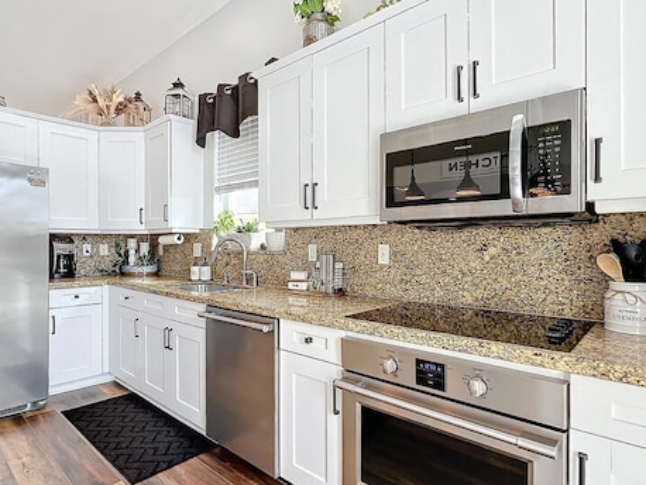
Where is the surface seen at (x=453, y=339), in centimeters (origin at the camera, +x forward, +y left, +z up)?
(135, -43, -32)

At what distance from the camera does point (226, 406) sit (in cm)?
223

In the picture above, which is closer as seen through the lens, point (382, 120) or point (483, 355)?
point (483, 355)

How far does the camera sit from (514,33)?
1.50m

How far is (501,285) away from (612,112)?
82 cm

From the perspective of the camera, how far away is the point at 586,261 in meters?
1.63

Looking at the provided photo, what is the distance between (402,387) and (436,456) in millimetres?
246

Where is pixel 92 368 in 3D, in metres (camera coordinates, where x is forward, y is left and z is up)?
(3.41, 1.96, -1.07)

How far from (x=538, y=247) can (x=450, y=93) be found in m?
0.75

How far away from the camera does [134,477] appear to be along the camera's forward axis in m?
2.10

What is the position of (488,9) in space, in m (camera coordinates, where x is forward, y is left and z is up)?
(1.56, -0.63, 0.89)

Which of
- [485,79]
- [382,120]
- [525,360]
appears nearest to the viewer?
[525,360]

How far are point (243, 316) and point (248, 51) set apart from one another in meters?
2.22

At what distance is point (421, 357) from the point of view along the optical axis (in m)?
1.43

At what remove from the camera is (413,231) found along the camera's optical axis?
2143 millimetres

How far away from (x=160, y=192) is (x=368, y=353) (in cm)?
273

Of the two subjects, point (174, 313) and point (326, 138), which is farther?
point (174, 313)

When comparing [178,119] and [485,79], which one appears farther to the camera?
[178,119]

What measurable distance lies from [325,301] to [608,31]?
64.1 inches

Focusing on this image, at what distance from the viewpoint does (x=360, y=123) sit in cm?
201

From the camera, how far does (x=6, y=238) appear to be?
277 centimetres

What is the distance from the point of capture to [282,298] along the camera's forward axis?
234 centimetres

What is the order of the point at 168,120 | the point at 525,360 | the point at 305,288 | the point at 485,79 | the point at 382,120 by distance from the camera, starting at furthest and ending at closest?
the point at 168,120, the point at 305,288, the point at 382,120, the point at 485,79, the point at 525,360
